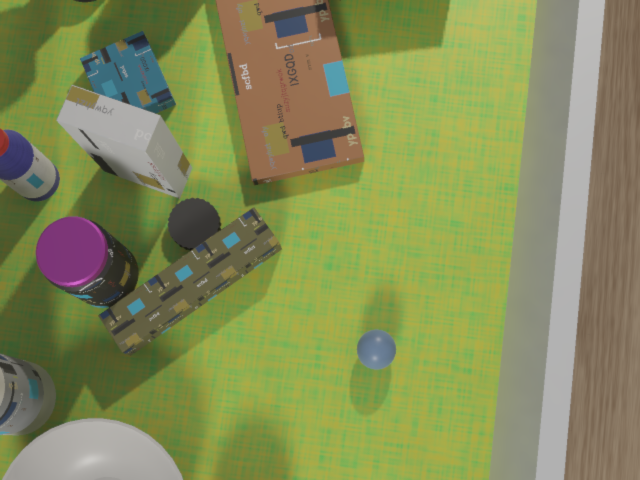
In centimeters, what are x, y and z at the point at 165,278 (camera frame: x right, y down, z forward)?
(-15.6, 3.9, 102.0)

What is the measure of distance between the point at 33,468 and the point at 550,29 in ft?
2.16

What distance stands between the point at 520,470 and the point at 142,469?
39.6 cm

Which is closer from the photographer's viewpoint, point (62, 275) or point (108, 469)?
point (62, 275)

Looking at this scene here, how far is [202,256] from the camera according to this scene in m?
1.02

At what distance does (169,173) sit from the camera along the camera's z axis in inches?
39.61

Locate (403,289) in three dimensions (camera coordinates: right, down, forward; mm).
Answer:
(86, 51, 1046)

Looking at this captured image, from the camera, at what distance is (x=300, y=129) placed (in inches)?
41.94

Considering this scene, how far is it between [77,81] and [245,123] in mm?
198

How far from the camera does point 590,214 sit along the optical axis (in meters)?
1.96

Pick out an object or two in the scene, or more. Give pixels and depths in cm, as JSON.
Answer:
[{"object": "box", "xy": [125, 140], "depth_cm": 91.0}]

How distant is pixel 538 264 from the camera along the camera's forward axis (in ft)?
2.79

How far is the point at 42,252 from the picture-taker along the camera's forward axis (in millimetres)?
931

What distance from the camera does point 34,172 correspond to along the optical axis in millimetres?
1014

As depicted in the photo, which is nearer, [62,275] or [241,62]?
[62,275]

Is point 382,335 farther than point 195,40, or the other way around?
point 195,40

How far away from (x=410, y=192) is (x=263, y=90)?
0.625 feet

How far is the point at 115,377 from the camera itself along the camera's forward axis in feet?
3.42
